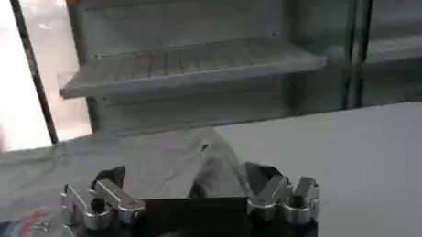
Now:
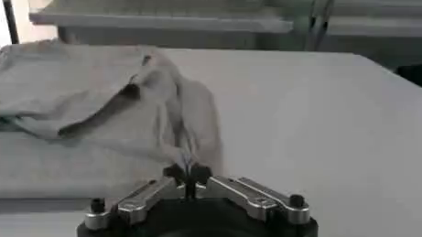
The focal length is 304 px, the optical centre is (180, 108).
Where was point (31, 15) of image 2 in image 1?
[61, 91]
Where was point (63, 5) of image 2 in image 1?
[90, 74]
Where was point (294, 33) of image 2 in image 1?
[330, 67]
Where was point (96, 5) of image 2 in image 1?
[121, 68]
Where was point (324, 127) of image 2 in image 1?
out of view
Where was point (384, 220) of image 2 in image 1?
out of view
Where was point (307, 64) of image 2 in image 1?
[377, 127]
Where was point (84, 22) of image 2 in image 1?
[113, 90]
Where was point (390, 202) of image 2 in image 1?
out of view
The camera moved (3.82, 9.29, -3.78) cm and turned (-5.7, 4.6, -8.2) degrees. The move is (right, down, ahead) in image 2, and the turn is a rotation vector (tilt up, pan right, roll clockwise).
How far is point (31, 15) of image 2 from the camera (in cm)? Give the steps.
In image 1: (61, 91)
Lens distortion: small
With the camera's turn undone = (61, 91) rotated by (5.7, -4.6, 8.2) degrees = (36, 40)
Shift in y = 40 − 15 = 25 px
Pixels from centre = 40 − 108 = -68 px
Depth = (focal length × move down − pixels from centre × move ahead) / shift = (304 × 9.29 − (-68) × (-3.78)) / 25 = (2824.16 − 257.04) / 25 = 2567.12 / 25 = 102.7 cm
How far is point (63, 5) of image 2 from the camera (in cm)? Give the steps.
In image 1: (90, 74)
Lens distortion: small
With the camera's turn undone = (90, 74) rotated by (5.7, -4.6, 8.2) degrees = (69, 27)
Shift in y = 27 − 5 = 22 px
Pixels from centre = 27 − 108 = -81 px
Depth = (focal length × move down − pixels from centre × move ahead) / shift = (304 × 9.29 − (-81) × (-3.78)) / 22 = (2824.16 − 306.18) / 22 = 2517.98 / 22 = 114.5 cm
